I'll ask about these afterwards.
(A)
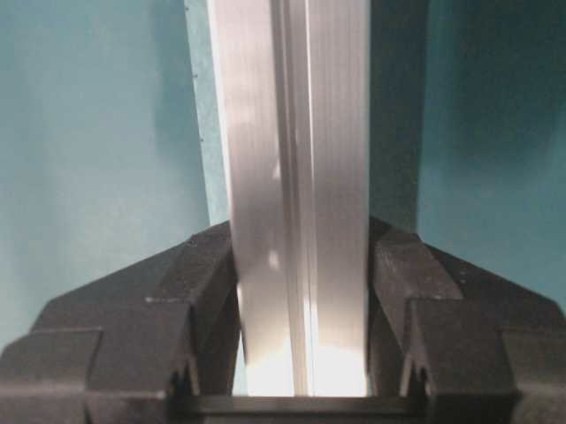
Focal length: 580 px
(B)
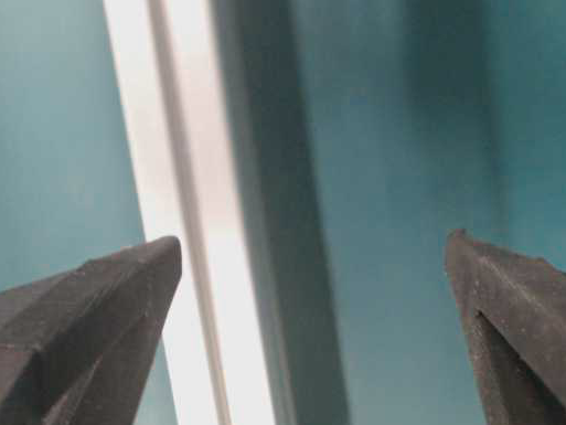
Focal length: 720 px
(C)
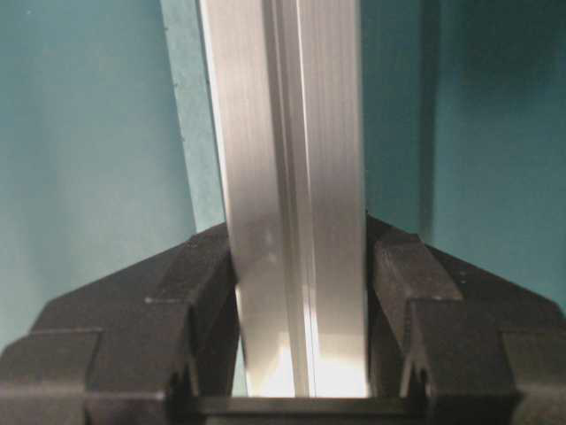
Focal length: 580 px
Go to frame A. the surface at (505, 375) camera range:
7.1 centimetres
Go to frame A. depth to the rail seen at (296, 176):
11.7 centimetres
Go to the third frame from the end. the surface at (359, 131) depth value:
11.0 centimetres
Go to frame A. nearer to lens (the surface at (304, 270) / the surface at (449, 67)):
the surface at (304, 270)
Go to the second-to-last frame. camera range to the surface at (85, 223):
26.8 centimetres
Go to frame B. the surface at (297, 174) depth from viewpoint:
26.2 centimetres
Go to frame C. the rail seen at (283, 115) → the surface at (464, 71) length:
11.2 centimetres
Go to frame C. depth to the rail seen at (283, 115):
11.1 centimetres
